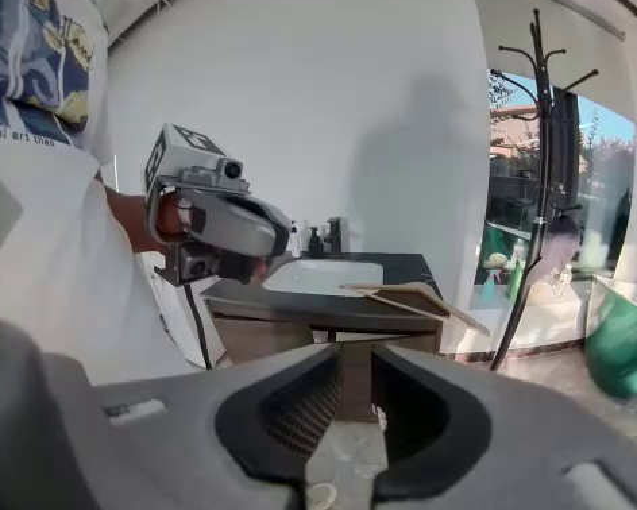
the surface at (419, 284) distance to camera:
0.615 m
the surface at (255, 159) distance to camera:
0.998 m
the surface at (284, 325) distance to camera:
0.631 m
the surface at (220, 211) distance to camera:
0.155 m
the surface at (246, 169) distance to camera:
1.035 m
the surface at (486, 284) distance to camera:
0.928 m
